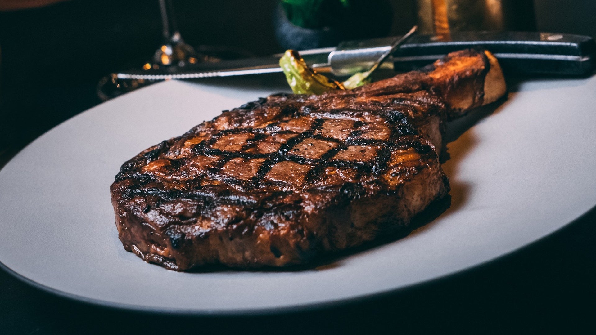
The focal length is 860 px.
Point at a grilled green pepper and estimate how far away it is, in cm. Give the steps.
Location: (312, 77)
Endpoints: (279, 65), (366, 82)
Size in pixels = sqrt((366 - 279)^2 + (82 - 65)^2) = 89 px
Real size: about 5.5 cm
Depth = focal length * real size / size in pixels = 860 * 5.5 / 89 = 53.1 cm
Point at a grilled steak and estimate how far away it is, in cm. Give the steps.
Location: (298, 170)
Endpoints: (119, 232), (501, 92)
Size in pixels = sqrt((501 - 119)^2 + (232 - 92)^2) = 407 px
Real size: about 19.4 cm
Depth = focal length * real size / size in pixels = 860 * 19.4 / 407 = 41.0 cm
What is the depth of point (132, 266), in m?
0.40
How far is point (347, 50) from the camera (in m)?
0.57
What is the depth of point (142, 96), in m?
0.60
